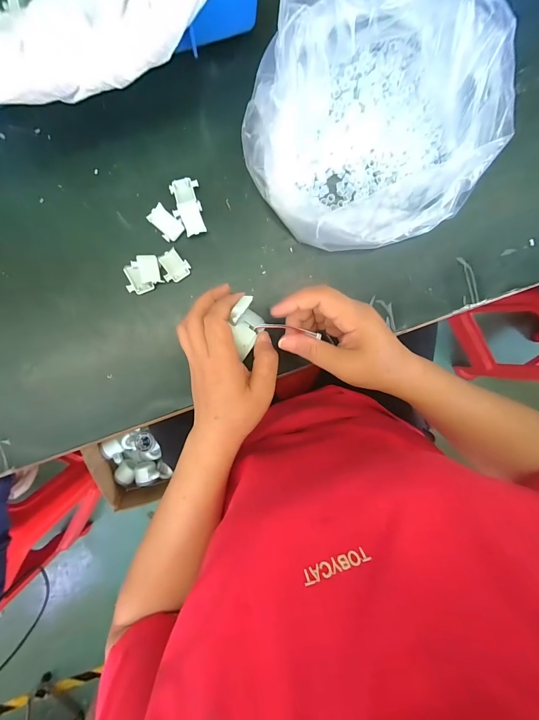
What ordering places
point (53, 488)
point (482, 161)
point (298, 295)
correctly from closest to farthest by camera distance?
point (298, 295)
point (482, 161)
point (53, 488)

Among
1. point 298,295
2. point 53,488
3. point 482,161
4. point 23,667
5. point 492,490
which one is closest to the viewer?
point 492,490

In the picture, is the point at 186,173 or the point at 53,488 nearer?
the point at 186,173

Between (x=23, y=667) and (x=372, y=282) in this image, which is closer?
(x=372, y=282)

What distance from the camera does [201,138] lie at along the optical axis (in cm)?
32.9

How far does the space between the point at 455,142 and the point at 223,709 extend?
0.481m

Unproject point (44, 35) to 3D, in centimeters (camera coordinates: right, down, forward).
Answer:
(-16.6, -23.8, 22.9)

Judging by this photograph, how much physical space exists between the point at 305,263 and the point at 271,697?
34.3 centimetres

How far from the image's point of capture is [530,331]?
1.210 m

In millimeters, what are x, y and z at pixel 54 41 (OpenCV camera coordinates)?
(-159, -236, 231)

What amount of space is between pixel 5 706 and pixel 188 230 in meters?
2.076

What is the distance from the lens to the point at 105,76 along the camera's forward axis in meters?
0.247

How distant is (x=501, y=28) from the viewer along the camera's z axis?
25.6 centimetres

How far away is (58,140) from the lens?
31.8 cm

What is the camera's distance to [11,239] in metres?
0.326

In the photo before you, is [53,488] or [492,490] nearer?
[492,490]

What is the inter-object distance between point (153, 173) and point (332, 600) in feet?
1.303

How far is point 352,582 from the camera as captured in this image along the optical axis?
0.617 feet

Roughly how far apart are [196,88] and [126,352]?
28.6 centimetres

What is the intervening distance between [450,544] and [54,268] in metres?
0.425

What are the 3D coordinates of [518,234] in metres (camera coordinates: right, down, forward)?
(0.296, -0.148, 0.369)

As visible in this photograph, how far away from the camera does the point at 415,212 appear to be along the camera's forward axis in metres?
0.344

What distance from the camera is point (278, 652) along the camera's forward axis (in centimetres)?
17.0
